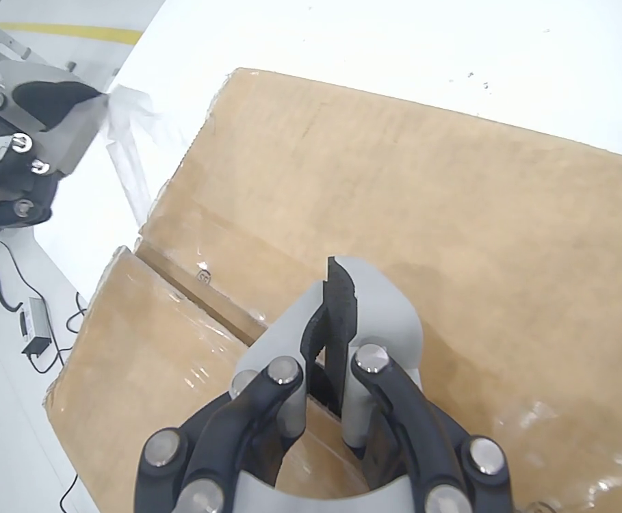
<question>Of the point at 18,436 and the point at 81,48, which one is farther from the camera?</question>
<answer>point at 81,48</answer>
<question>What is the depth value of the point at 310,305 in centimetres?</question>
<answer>10.8</answer>
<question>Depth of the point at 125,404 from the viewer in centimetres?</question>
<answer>15.1</answer>
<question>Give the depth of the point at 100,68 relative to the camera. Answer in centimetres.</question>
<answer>202.1</answer>
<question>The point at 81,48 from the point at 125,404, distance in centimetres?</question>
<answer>290.5</answer>
